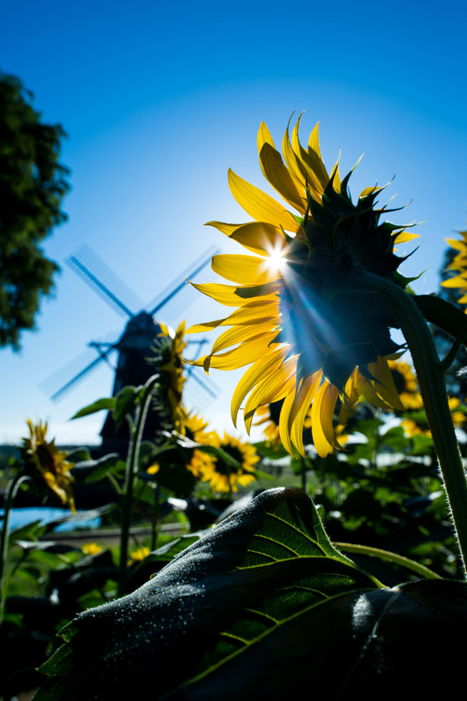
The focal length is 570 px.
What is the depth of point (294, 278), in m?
0.437
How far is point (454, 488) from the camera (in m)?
0.378
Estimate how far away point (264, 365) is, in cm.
50.2
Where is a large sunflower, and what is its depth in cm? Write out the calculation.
Location: (307, 296)
Endpoints: (298, 122), (303, 453)
Span in the image = sqrt((303 - 298)^2 + (453 - 122)^2) = 331 px
Real span: about 26.7 cm
Distance from the camera = focal length * real span / span in the image = 570 * 26.7 / 331 = 46.0 cm
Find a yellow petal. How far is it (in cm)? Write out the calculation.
Location: (230, 294)
Endpoints: (190, 283), (273, 298)
Span in the image = sqrt((273 - 190)^2 + (298 - 283)^2) = 84 px
Real span: about 7.3 cm
Distance from the camera = focal length * real span / span in the image = 570 * 7.3 / 84 = 49.5 cm
